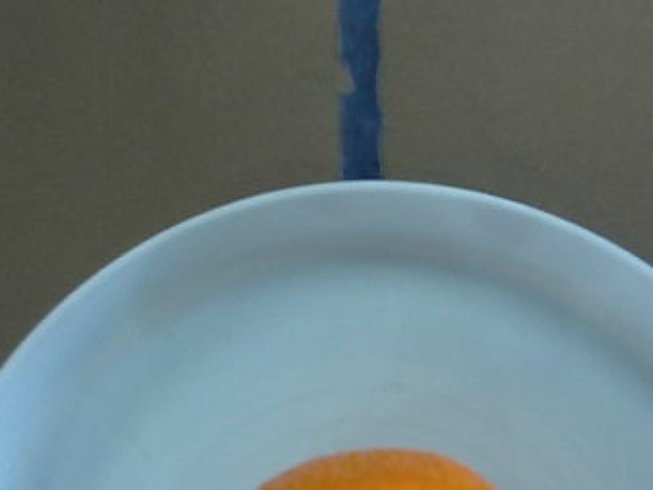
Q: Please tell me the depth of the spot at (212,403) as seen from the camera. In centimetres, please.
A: Roughly 19.8 cm from the viewpoint.
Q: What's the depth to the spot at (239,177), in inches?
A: About 8.1 in from the camera.
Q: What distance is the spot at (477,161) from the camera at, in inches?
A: 8.0 in, roughly.
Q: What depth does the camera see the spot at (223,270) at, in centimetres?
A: It's roughly 19.4 cm from the lens.
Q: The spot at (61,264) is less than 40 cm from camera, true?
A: Yes.
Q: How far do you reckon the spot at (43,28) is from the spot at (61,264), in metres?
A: Approximately 0.058 m.
